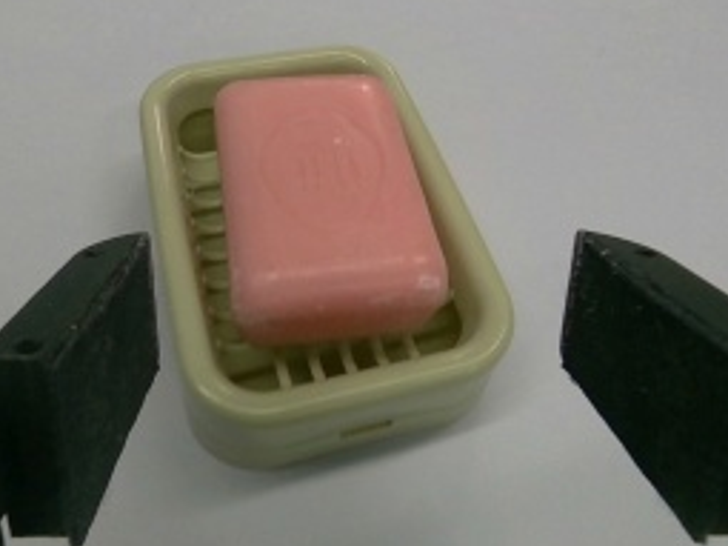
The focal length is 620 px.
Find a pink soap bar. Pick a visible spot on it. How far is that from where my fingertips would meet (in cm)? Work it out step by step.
Where the fingertips would meet: pixel (350, 278), depth ~ 11.4 cm
Pink soap bar: pixel (332, 244), depth ~ 15.0 cm
Ahead = object depth - fingertip depth = 15.0 - 11.4 = 3.6 cm
Right of the fingertips ~ -0.1 cm
Down from the fingertips ~ -0.6 cm
Straight-line distance = sqrt(ahead**2 + right**2 + down**2) = sqrt(3.6**2 + (-0.1)**2 + (-0.6)**2) = 3.7 cm
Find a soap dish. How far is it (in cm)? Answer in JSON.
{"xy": [289, 401], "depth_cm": 14.1}
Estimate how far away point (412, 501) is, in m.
0.160
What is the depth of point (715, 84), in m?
0.258
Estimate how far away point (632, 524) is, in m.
0.159
